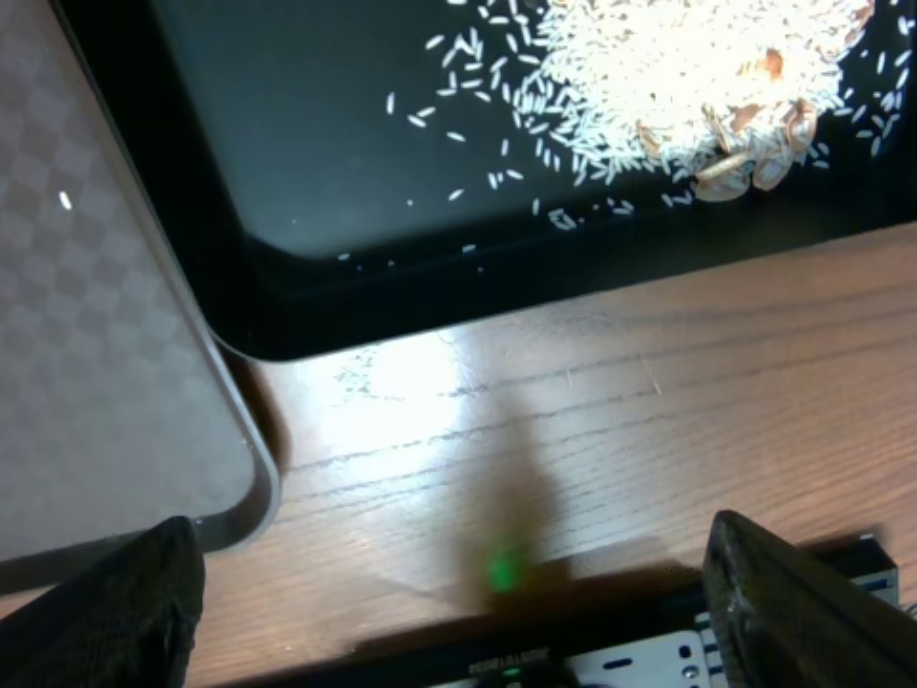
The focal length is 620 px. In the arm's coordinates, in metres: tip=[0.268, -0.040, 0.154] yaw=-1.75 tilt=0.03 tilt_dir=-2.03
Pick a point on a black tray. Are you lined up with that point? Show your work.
Black tray: at (245, 85)
Going straight down, the gripper lands at: (430, 249)
Offset right in the image ≈ -0.065 m
Offset up in the image ≈ 0.061 m
Image right, in the arm's axes = (cos(yaw), sin(yaw)) = (cos(-1.75), sin(-1.75)) = (-0.178, -0.984)
Image up, in the arm's axes = (-sin(yaw), cos(yaw)) = (0.984, -0.178)
Move = offset right · image right + offset up · image up = -0.065 · (-0.178, -0.984) + 0.061 · (0.984, -0.178) = (0.072, 0.053) m
New position = tip + move = (0.268, -0.040) + (0.072, 0.053) = (0.340, 0.013) m
Length of the move = √(0.072² + 0.053²) = 0.089 m
Lined up (within 0.02 m)? 0.089 ≥ 0.02, so no
